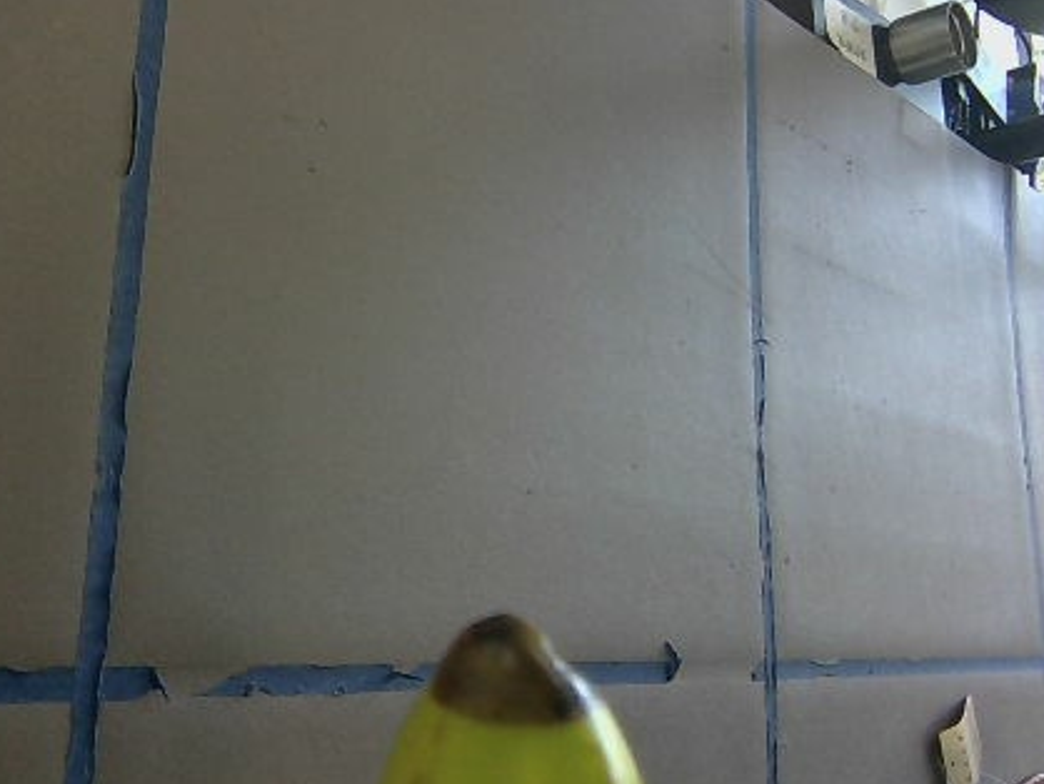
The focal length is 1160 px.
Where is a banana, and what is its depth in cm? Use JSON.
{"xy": [510, 772], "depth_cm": 20.1}
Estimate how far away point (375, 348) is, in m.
0.453
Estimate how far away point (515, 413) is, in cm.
50.4
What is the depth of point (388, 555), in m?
0.440
